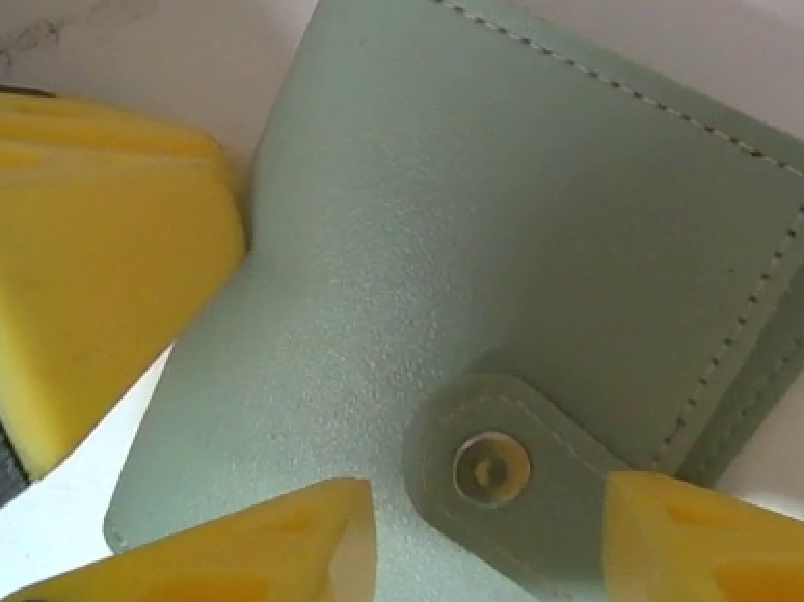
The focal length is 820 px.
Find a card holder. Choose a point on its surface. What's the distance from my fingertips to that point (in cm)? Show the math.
Where the fingertips would meet: at (489, 516), depth ~ 9.3 cm
Card holder: at (495, 248), depth ~ 10.4 cm
Ahead = object depth - fingertip depth = 10.4 - 9.3 = 1.1 cm
Right of the fingertips ~ 0.1 cm
Down from the fingertips ~ -3.0 cm
Straight-line distance = sqrt(ahead**2 + right**2 + down**2) = sqrt(1.1**2 + 0.1**2 + (-3.0)**2) = 3.2 cm
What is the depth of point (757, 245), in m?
0.10
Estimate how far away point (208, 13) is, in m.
0.14
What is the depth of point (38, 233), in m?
0.09
